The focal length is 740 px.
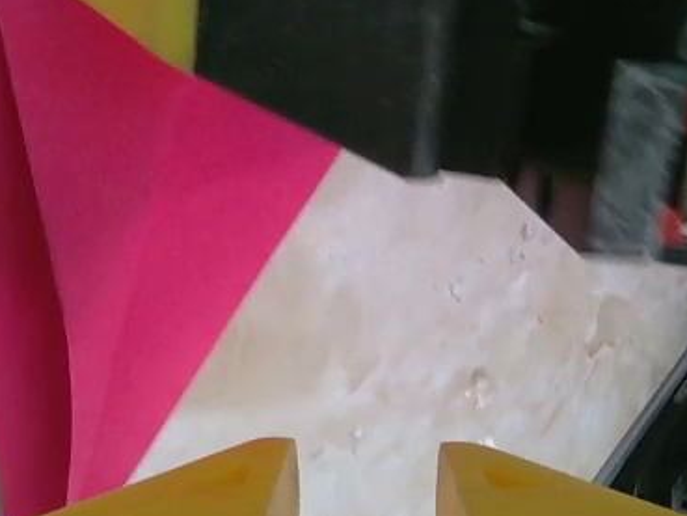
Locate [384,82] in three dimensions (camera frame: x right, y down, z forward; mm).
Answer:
(5, -22, 89)

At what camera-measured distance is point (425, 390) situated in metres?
0.225

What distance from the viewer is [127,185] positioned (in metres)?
0.136

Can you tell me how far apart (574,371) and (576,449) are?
0.132ft

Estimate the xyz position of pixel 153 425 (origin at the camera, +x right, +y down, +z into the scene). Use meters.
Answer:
(-0.038, 0.033, 0.150)

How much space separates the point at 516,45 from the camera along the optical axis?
0.092 m

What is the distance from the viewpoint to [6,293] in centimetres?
12.3

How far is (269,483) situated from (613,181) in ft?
0.163

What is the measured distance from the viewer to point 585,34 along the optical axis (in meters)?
0.086

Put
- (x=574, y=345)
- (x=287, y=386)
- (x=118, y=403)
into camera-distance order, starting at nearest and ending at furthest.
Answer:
1. (x=118, y=403)
2. (x=287, y=386)
3. (x=574, y=345)

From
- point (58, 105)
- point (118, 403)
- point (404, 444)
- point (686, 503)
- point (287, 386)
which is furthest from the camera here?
point (686, 503)

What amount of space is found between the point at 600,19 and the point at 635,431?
1.125ft

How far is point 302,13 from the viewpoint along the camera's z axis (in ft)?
0.282

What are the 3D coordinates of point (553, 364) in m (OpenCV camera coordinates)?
(0.084, 0.042, 0.292)

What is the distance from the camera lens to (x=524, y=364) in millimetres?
273

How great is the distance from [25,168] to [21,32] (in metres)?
0.022

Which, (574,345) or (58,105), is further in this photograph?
(574,345)

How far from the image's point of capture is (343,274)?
187 millimetres

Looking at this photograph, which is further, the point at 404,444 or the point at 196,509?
the point at 404,444

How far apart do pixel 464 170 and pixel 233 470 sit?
4.8 cm

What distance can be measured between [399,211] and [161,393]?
3.24 inches

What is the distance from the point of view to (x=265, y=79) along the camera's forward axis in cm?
8.9

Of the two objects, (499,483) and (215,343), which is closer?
(499,483)
